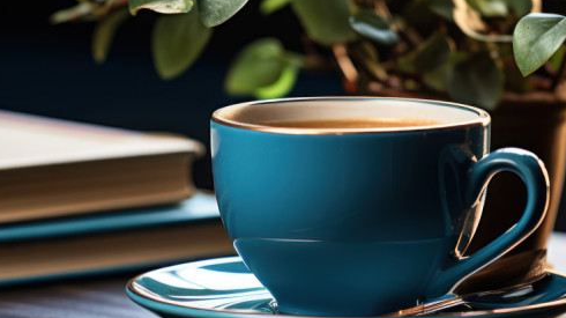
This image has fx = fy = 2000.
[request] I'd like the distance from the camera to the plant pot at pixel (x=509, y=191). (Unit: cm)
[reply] That's 75.0 cm.
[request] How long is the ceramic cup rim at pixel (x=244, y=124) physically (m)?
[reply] About 0.092 m, I think.
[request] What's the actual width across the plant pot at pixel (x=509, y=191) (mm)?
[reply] My estimate is 83 mm.
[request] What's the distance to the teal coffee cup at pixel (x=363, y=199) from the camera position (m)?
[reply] 0.630 m from the camera.
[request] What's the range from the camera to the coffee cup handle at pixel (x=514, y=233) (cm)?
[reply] It's about 64.5 cm away.
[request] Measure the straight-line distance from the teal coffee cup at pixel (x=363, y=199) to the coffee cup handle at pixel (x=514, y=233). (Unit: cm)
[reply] It's about 5.4 cm.
